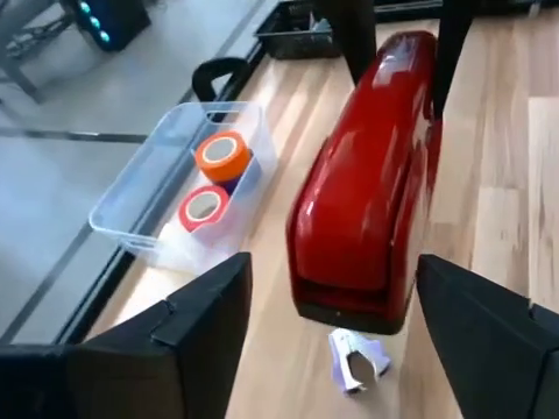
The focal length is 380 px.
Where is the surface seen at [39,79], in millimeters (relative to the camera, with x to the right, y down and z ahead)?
(-2059, -1115, 3364)

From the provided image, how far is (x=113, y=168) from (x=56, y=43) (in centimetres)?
248.4

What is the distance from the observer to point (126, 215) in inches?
17.62

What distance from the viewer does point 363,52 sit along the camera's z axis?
189 mm

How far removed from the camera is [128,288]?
1.435ft

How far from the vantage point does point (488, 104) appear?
0.44m

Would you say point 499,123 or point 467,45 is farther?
point 467,45

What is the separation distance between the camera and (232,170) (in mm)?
444

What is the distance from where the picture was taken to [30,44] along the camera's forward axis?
358.1cm

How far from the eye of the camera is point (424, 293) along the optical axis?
10.1 centimetres

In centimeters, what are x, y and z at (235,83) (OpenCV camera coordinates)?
(-7.0, -20.5, 61.9)

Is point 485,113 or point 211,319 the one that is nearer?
point 211,319

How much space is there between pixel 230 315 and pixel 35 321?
1899 mm

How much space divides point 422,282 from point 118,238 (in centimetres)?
34.8

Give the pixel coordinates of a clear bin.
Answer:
[182,175]

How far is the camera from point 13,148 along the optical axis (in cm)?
270.6

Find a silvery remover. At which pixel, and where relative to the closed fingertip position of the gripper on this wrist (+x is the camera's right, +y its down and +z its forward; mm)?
[355, 361], offset (44, 103, 191)

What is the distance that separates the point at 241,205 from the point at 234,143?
8.7 centimetres

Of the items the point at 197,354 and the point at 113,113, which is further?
the point at 113,113
